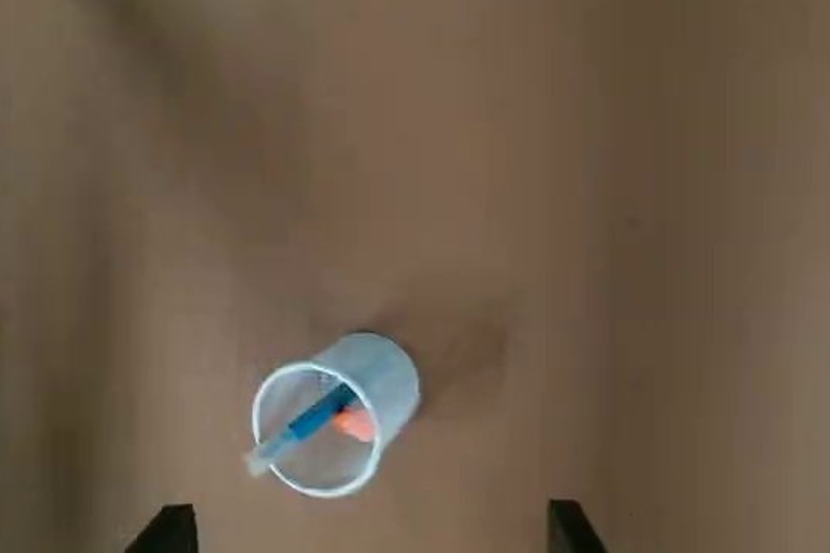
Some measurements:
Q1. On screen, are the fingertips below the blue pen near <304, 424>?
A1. Yep

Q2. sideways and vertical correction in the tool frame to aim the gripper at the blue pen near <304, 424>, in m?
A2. Left 0.062 metres, then down 0.057 metres

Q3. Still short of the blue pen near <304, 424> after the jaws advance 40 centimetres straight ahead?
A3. Nope

